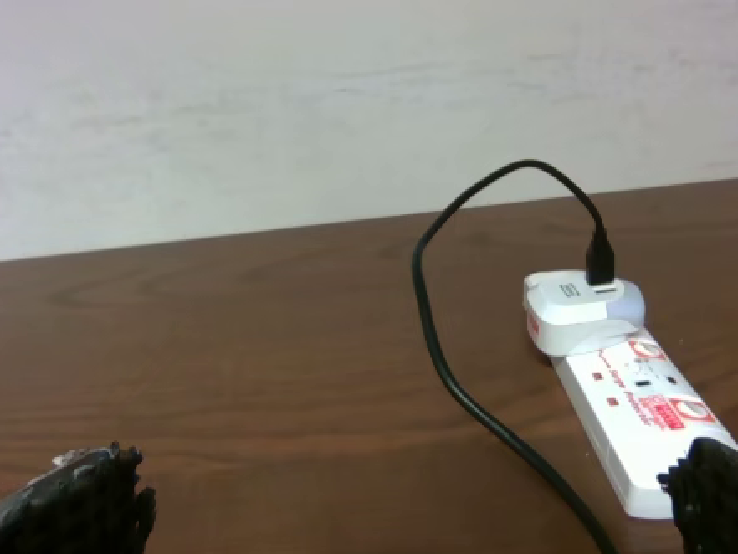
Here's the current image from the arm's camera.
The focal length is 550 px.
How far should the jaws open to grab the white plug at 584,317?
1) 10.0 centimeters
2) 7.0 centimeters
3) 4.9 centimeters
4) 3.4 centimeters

2

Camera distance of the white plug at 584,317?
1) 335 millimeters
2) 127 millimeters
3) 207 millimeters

1

